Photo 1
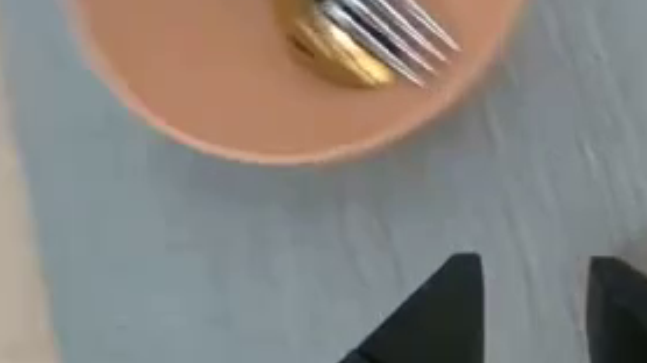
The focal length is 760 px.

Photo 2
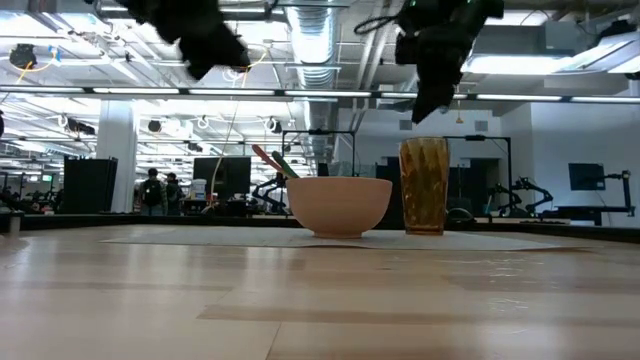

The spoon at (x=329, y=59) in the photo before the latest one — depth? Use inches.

Estimated at 11.7 inches.

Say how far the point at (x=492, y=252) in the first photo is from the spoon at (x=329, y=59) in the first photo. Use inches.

Straight line: 4.1 inches.

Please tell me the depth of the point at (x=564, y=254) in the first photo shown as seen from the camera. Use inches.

Estimated at 12.0 inches.

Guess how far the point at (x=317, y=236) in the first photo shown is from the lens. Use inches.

13.2 inches, roughly.

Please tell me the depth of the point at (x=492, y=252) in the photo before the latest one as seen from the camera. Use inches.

12.3 inches, roughly.

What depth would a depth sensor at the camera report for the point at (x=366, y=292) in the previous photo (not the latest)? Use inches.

The camera is 12.8 inches from the point at (x=366, y=292) in the previous photo (not the latest).

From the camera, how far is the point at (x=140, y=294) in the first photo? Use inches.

Close to 13.9 inches.

